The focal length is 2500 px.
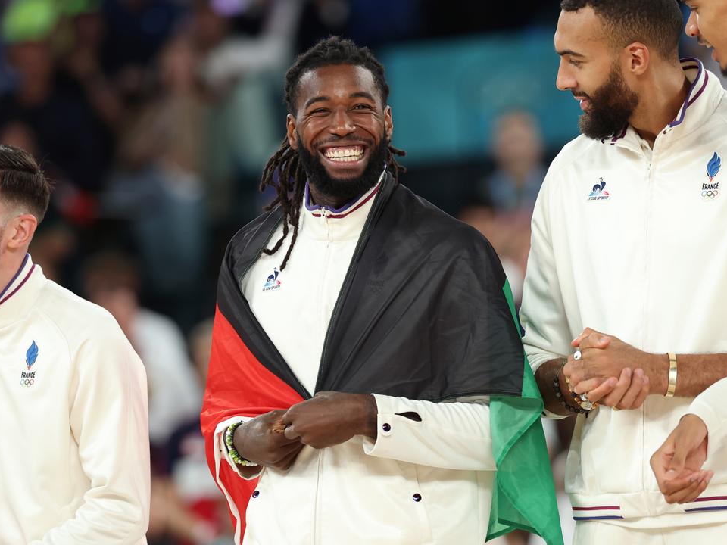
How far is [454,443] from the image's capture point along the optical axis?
6.83 m

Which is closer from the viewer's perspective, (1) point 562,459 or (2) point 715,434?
(2) point 715,434

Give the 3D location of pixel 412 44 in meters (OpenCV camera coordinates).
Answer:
(0.36, -1.67, 18.22)

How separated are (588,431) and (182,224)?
12.0 metres

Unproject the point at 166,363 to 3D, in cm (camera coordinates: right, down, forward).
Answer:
(-134, 62, 1691)

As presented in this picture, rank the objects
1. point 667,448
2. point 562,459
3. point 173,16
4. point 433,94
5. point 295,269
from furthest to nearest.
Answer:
point 173,16 → point 433,94 → point 562,459 → point 295,269 → point 667,448

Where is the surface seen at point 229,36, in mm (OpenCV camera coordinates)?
(-1082, -1909, 20196)

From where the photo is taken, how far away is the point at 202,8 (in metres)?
20.4

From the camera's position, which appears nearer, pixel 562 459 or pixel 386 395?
pixel 386 395

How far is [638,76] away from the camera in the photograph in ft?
24.0

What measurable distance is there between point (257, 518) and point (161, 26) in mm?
14055

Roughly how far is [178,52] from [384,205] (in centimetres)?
1260

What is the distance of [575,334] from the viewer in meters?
7.49

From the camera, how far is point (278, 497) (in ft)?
23.4

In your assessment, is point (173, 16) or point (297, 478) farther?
point (173, 16)

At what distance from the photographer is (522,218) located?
622 inches

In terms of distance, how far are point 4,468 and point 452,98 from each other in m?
10.4

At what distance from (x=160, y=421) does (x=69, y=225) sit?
244 cm

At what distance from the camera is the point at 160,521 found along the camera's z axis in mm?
15102

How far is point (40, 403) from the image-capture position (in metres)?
7.63

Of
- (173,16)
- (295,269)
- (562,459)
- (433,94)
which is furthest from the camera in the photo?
(173,16)

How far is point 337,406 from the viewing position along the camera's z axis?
6707 millimetres

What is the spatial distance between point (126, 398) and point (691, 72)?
1.97 meters
